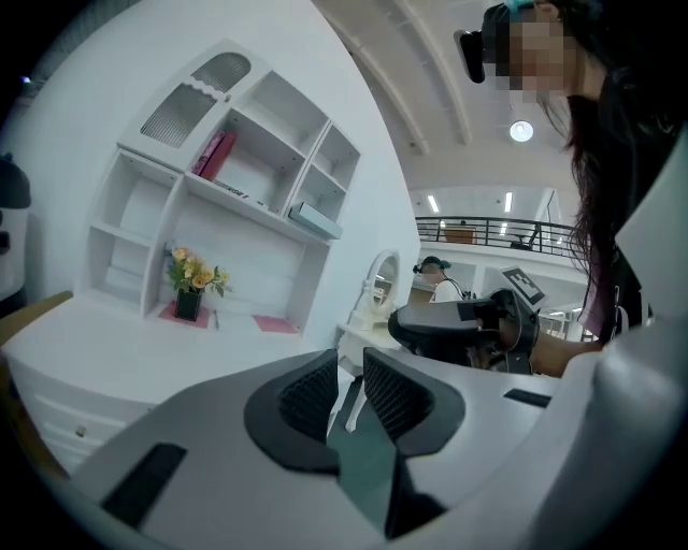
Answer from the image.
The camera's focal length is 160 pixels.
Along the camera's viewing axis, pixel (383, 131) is 1.46 m out.
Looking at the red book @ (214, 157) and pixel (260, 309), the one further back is pixel (260, 309).
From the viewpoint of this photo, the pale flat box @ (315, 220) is 0.69 m away.
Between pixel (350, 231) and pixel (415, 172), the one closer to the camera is pixel (350, 231).
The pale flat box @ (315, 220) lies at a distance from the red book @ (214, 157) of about 0.51 m.
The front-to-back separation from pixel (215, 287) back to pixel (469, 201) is 3.78 m.
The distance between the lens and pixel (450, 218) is 4.16 m.
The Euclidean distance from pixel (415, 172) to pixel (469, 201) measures 2.05 m.
